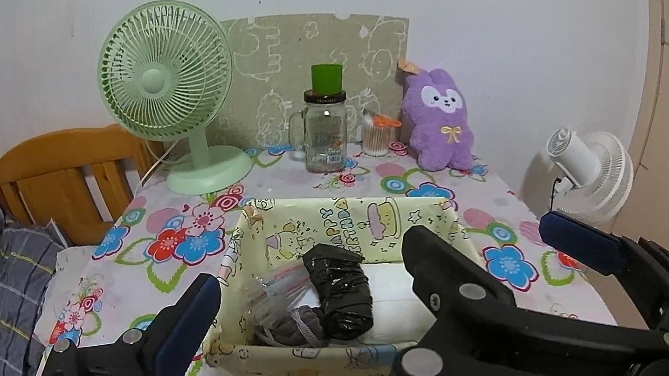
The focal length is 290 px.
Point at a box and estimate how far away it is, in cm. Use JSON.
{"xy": [273, 233], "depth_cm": 27.0}
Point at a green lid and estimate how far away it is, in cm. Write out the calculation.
Pixel: (325, 75)
Opposite edges: (311, 79), (341, 79)
Apparent size = 341 - 311 = 30 px
Actual size ~ 4.8 cm
Distance = focal length * actual size / apparent size = 290 * 4.8 / 30 = 46.4 cm
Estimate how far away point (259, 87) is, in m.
0.544
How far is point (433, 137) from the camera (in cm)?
49.3
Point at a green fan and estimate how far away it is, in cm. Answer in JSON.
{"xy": [165, 60], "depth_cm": 29.3}
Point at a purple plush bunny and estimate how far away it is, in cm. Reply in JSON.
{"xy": [442, 138], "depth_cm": 49.0}
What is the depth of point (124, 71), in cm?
28.7
